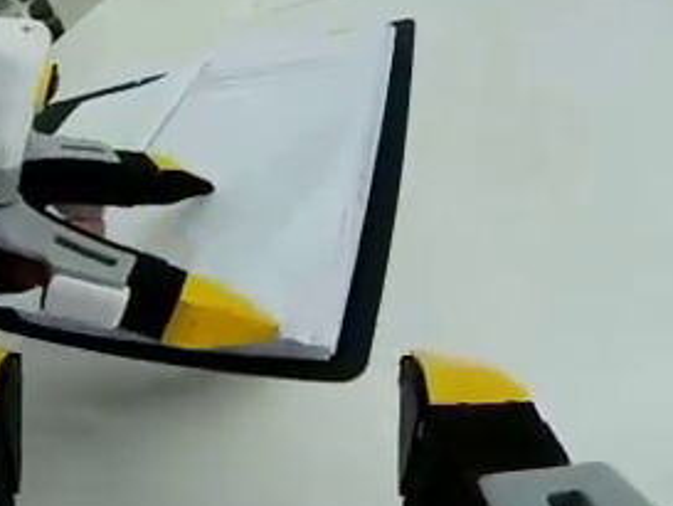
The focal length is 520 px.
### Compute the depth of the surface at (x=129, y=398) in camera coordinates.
Approximately 24.0 cm.

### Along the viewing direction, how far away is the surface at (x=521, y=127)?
Approximately 28.9 cm.

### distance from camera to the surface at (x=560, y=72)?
Approximately 30.8 cm.

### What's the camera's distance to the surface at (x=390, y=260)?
Approximately 25.7 cm.

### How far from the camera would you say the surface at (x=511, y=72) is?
Approximately 32.4 cm.

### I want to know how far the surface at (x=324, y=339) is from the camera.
Approximately 22.6 cm.

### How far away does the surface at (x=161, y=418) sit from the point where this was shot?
Approximately 22.8 cm.

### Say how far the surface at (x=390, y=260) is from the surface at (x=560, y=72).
Approximately 17.5 cm.

